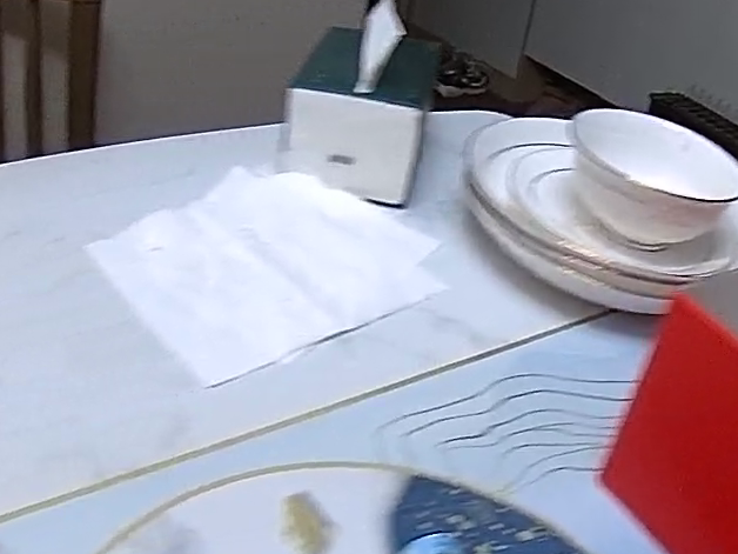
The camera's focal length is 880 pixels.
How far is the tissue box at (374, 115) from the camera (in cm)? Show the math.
Actual span ≈ 8.8 cm
Edges: (288, 96), (423, 127)
Span in pixels = √((423 − 288)² + (127 − 96)²) = 139 px
Distance from the camera = focal length × actual span ÷ span in pixels = 880 × 8.8 ÷ 139 = 55.7 cm
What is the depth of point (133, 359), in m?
0.419
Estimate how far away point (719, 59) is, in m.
2.126
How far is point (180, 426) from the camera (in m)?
0.390
